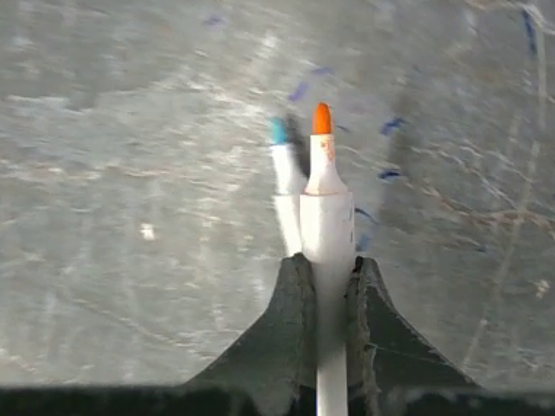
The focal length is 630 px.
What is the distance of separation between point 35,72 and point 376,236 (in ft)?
0.383

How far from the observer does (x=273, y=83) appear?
17.8 centimetres

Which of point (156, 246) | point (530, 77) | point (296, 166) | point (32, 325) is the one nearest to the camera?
point (530, 77)

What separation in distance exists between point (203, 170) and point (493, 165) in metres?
0.084

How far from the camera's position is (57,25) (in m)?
0.196

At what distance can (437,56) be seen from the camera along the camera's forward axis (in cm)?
16.2

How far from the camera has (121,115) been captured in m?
0.196

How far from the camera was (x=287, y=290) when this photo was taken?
0.391 feet

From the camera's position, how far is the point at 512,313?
17.0 centimetres

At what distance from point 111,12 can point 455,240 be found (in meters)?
0.120

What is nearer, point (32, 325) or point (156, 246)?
point (156, 246)

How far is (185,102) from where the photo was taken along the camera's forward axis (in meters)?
0.188

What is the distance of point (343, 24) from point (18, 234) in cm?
12.8

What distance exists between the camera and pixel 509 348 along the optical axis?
6.78 inches

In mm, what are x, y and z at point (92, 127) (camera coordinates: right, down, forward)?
(-56, -25, 200)

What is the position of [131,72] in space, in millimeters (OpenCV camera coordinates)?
(-42, -40, 192)

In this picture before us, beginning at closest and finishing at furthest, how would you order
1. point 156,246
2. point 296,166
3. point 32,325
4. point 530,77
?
point 530,77 < point 296,166 < point 156,246 < point 32,325

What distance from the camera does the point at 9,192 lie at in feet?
0.706

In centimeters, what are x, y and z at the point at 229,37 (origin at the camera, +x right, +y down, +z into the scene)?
(-1.3, -4.8, 17.9)

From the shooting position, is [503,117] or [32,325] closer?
[503,117]

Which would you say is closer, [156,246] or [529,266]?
[529,266]

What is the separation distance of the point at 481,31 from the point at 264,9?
5.9 cm

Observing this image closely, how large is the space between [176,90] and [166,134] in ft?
0.044
